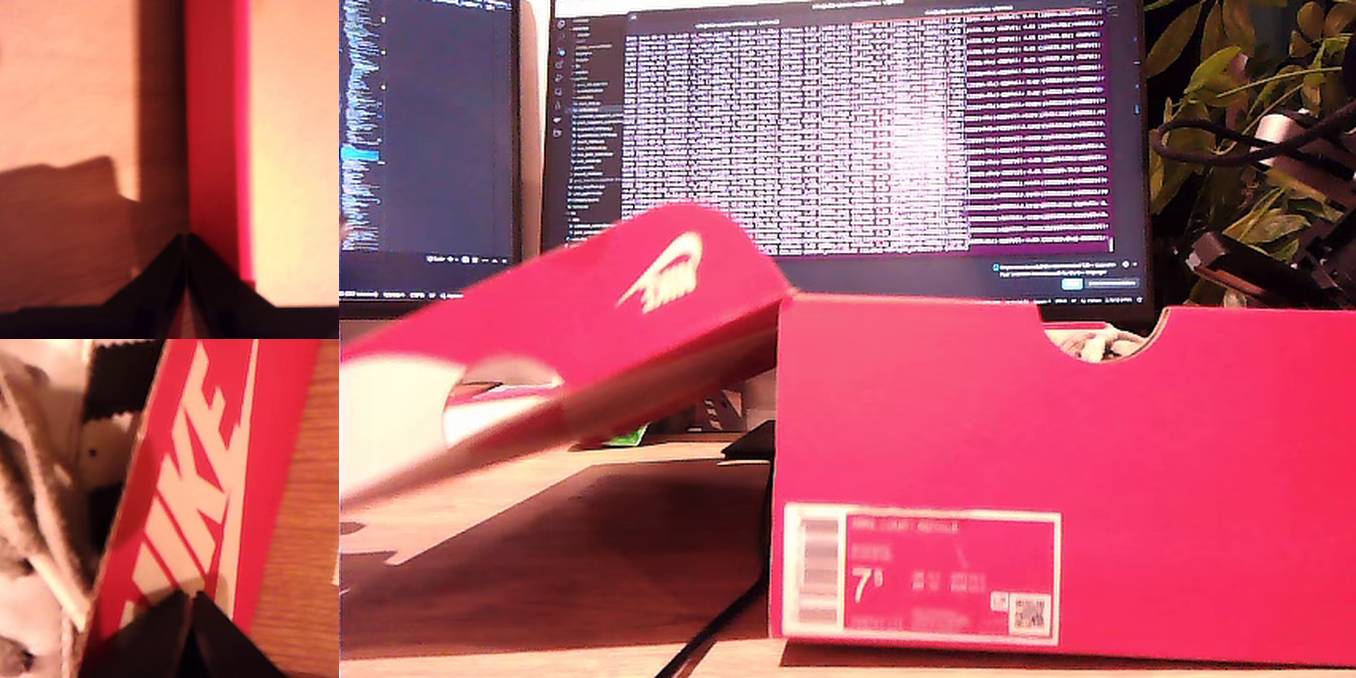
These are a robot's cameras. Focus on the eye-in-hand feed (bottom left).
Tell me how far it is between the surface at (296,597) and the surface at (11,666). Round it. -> 3 in.
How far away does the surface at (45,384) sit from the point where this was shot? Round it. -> 4 in.
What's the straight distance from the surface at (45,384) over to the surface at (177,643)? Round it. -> 2 in.
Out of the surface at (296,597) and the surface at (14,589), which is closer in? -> The surface at (14,589).
